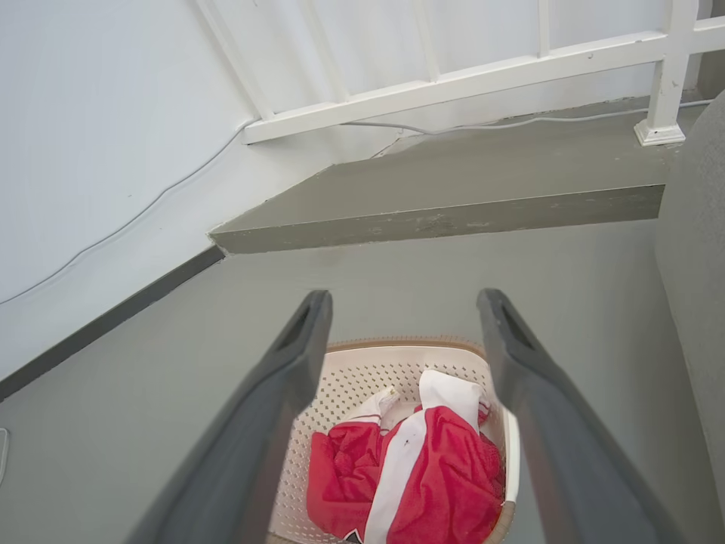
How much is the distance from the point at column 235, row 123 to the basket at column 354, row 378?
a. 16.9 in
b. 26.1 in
b. 26.1 in
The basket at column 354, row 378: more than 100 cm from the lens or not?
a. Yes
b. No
b. No
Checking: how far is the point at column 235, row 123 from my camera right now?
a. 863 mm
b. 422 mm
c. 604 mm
a. 863 mm
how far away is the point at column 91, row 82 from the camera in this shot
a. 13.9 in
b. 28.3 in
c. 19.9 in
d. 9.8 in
b. 28.3 in
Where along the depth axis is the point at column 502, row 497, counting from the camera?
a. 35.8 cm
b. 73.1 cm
a. 35.8 cm
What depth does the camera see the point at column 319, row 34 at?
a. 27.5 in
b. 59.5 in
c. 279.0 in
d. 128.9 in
a. 27.5 in
